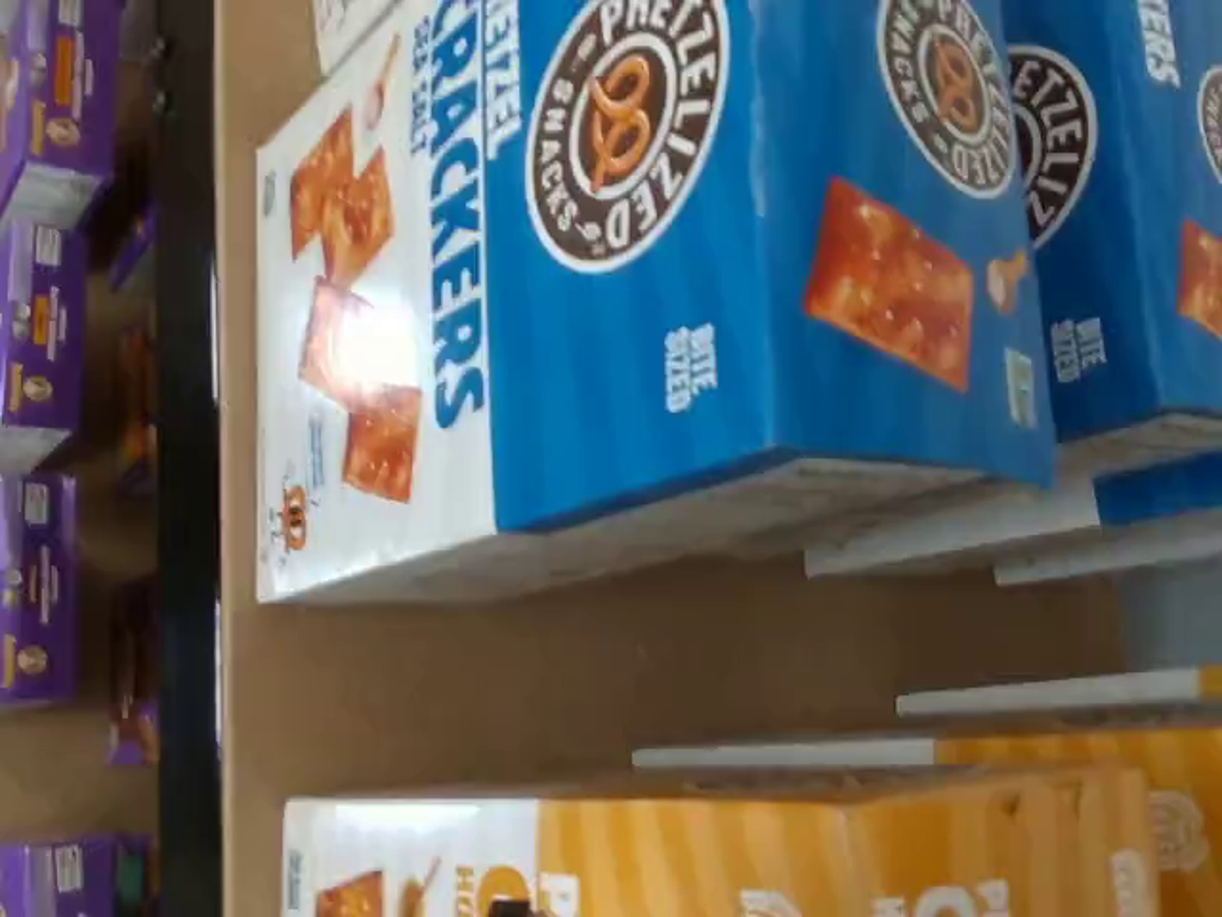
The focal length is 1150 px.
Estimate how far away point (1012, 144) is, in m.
0.215
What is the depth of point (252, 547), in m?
0.334
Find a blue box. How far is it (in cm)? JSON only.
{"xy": [757, 258], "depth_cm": 17.6}
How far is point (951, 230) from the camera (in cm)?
19.5
